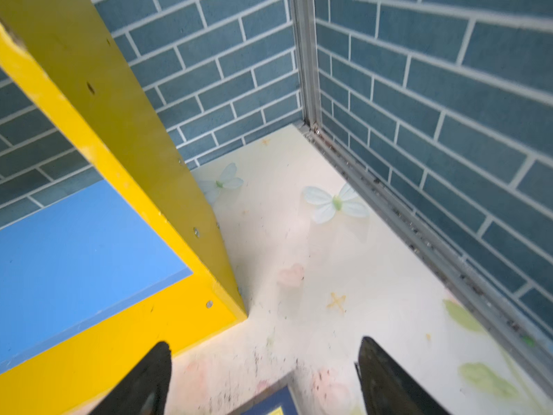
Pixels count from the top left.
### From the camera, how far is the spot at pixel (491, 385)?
22.4 centimetres.

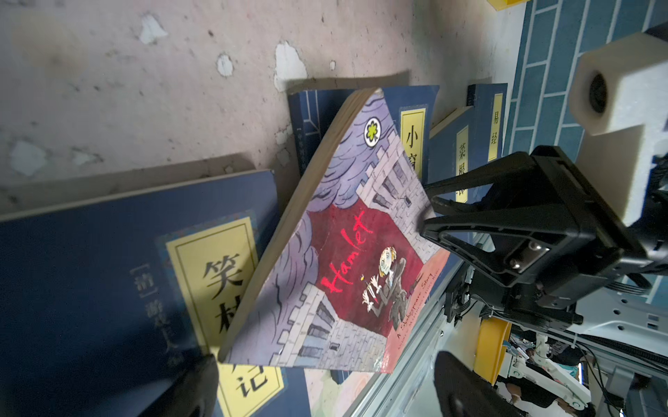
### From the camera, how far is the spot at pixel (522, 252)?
13.6 centimetres.

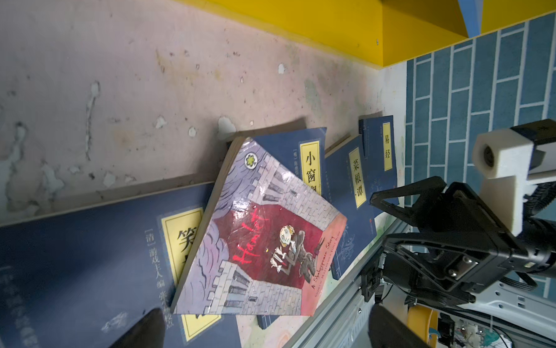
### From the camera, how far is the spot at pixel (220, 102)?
18.2 centimetres.

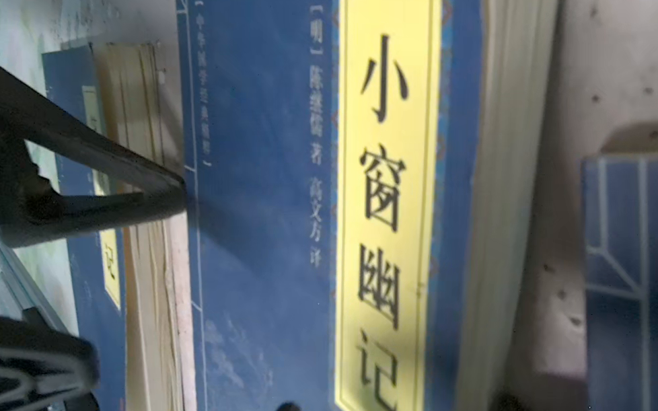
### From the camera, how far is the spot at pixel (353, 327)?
10.2 centimetres.

